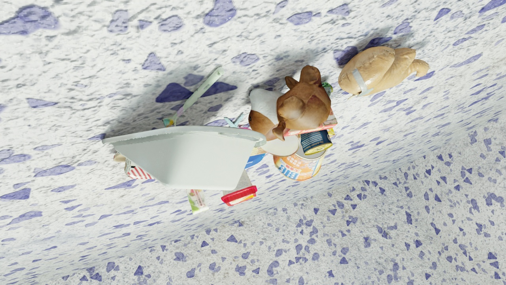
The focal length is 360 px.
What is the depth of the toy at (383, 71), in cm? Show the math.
Edges: (342, 89), (423, 60)
Physical size ≈ 18.0 cm
Apparent size = sqrt((423 - 342)^2 + (89 - 60)^2) = 86 px
Distance = focal length * physical size / apparent size = 360 * 18.0 / 86 = 75.3 cm
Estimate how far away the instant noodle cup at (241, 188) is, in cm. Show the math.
Edges: (247, 174), (222, 200)
Physical size ≈ 11.7 cm
Apparent size = sqrt((247 - 222)^2 + (200 - 174)^2) = 36 px
Distance = focal length * physical size / apparent size = 360 * 11.7 / 36 = 117.0 cm
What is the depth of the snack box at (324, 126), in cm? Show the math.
Edges: (284, 136), (334, 114)
Physical size ≈ 12.9 cm
Apparent size = sqrt((334 - 284)^2 + (136 - 114)^2) = 55 px
Distance = focal length * physical size / apparent size = 360 * 12.9 / 55 = 84.4 cm
